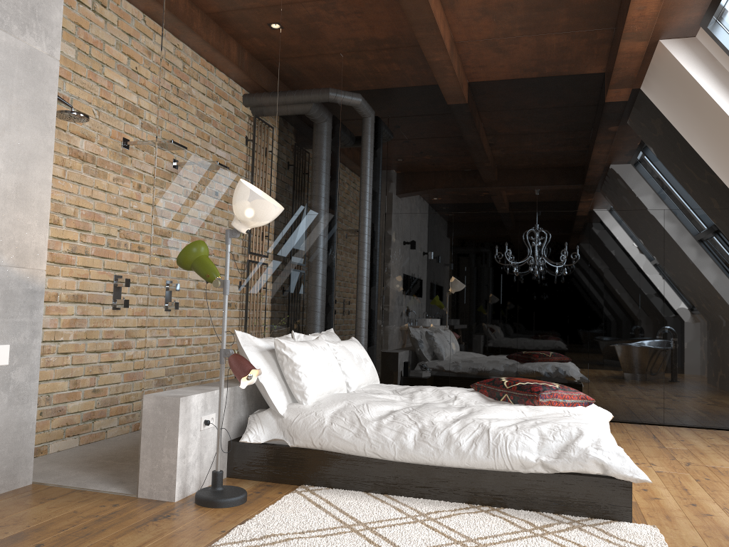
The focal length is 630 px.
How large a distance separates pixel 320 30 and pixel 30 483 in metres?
4.05

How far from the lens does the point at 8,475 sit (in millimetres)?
3110

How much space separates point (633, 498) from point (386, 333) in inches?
139

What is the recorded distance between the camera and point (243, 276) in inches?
161

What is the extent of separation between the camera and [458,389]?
4429mm

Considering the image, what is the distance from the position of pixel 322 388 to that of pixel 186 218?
1244mm

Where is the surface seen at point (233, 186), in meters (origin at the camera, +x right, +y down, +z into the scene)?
(-0.82, -0.54, 3.96)

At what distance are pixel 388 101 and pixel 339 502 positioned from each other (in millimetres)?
4766

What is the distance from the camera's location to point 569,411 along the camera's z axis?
3657 mm

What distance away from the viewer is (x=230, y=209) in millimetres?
3923

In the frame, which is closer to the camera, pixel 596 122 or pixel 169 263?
pixel 169 263

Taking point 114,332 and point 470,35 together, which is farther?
point 470,35

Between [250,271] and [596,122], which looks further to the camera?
[596,122]

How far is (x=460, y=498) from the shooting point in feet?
10.3

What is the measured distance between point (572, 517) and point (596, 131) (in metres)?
4.28

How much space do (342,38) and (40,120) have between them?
3.04 m

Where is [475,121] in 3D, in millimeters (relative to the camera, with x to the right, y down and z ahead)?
(1139, -1564, 6495)

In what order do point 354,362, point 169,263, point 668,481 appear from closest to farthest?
point 169,263, point 668,481, point 354,362

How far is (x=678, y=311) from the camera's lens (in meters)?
5.84

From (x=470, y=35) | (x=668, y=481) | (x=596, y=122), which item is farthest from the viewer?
(x=596, y=122)

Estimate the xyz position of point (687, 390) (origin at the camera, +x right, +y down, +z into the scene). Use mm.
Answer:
(2950, 1070, 5768)

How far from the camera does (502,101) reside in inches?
253

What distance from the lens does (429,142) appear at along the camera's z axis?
261 inches
